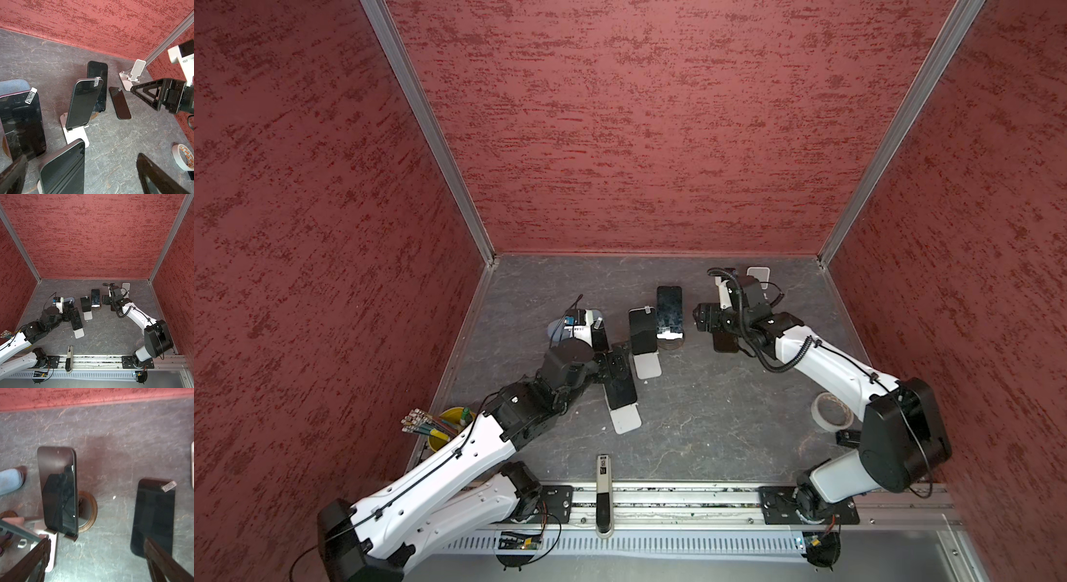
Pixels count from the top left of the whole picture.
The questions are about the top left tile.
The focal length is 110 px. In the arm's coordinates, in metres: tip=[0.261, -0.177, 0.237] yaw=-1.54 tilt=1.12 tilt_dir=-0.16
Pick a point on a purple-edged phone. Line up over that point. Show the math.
Purple-edged phone: at (21, 122)
Going straight down, the gripper lands at: (60, 168)
Gap right in the image ≈ -0.071 m
Gap up in the image ≈ 0.073 m
Image right, in the arm's axes = (cos(yaw), sin(yaw)) = (cos(-1.54), sin(-1.54)) = (0.031, -1.000)
Image up, in the arm's axes = (-sin(yaw), cos(yaw)) = (1.000, 0.031)
Move = gap right · image right + gap up · image up = -0.071 · (0.031, -1.000) + 0.073 · (1.000, 0.031) = (0.071, 0.073) m
New position = tip + move = (0.261, -0.177) + (0.071, 0.073) = (0.332, -0.104) m
Length of the move = √(0.071² + 0.073²) = 0.102 m
Lined up before moving (within 0.02 m)? 0.102 ≥ 0.02, so no
